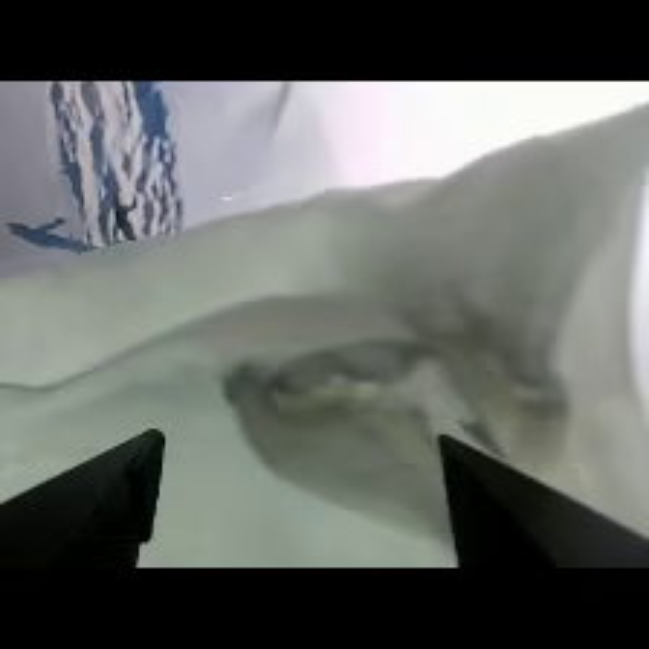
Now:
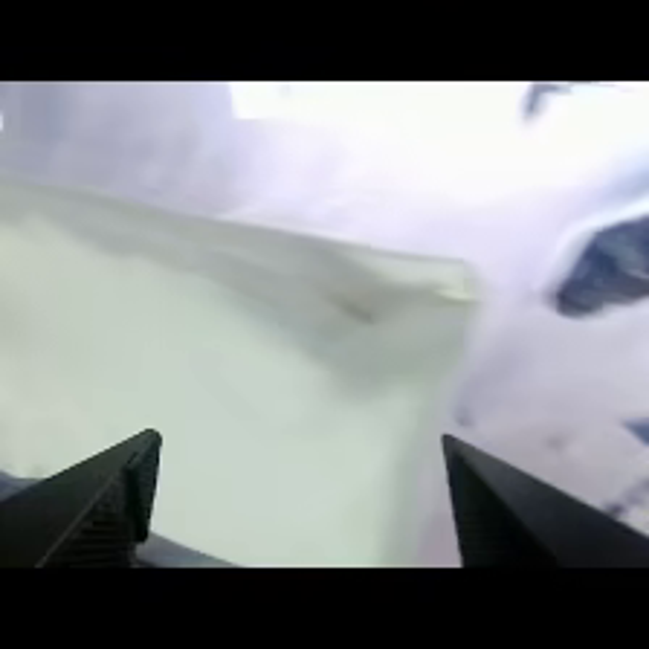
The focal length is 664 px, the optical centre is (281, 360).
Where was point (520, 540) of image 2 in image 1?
on the gripper
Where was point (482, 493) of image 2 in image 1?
on the gripper
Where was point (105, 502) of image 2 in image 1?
on the gripper
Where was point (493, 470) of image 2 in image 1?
on the gripper
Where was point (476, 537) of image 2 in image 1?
on the gripper
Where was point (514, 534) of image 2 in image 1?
on the gripper
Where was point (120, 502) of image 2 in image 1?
on the gripper
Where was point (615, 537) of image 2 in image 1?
on the gripper
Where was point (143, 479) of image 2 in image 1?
on the gripper
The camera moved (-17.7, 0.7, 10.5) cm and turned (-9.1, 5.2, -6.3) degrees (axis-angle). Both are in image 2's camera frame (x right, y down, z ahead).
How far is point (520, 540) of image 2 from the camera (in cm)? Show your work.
Same point in image 1: it moves with the camera, so can't triangulate
Estimated depth ≈ 14.4 cm
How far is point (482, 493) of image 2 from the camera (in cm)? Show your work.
Same point in image 1: it moves with the camera, so can't triangulate
Estimated depth ≈ 16.4 cm
